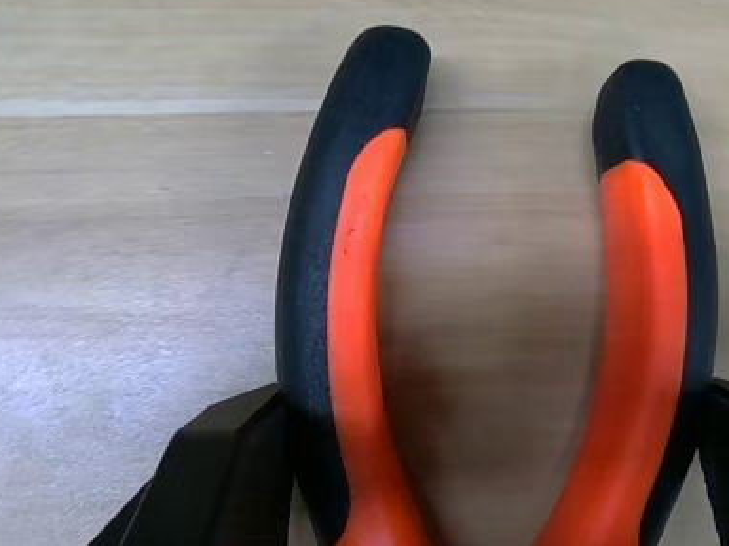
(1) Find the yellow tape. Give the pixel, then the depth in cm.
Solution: This image doesn't seem to have a yellow tape in it.
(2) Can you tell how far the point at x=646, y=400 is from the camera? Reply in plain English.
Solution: About 9.1 cm.
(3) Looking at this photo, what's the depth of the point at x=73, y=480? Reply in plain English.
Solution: Estimated at 10.4 cm.
